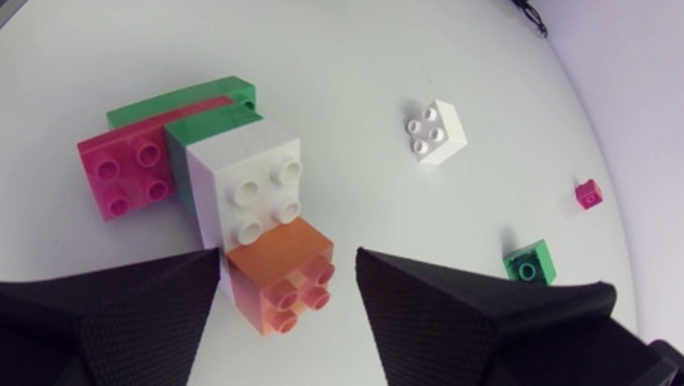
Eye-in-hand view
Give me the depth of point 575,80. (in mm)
679 mm
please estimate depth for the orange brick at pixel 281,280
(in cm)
9.9 cm
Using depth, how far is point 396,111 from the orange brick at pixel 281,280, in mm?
174 mm
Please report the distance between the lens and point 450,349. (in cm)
6.9 cm
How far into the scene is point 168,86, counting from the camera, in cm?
15.7 cm
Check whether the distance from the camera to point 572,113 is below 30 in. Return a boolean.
true
